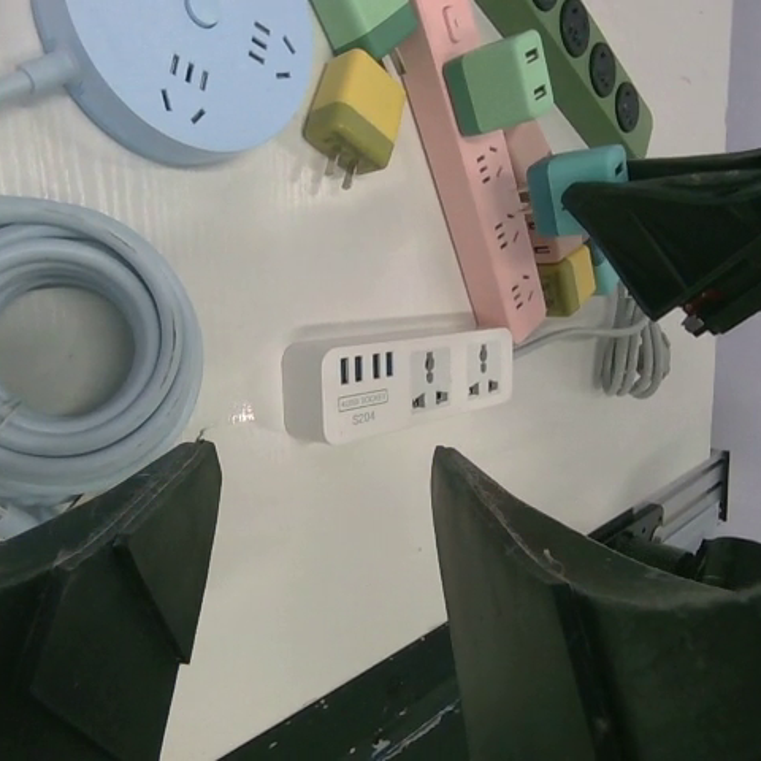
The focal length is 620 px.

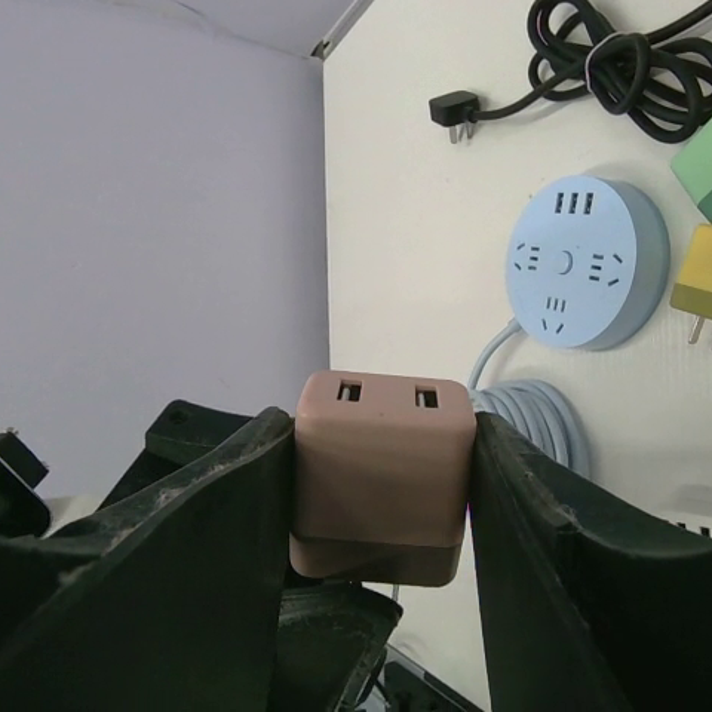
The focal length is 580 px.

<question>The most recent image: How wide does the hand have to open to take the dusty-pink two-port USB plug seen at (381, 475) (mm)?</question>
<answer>37</answer>
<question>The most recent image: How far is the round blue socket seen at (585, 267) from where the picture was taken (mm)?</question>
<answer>349</answer>
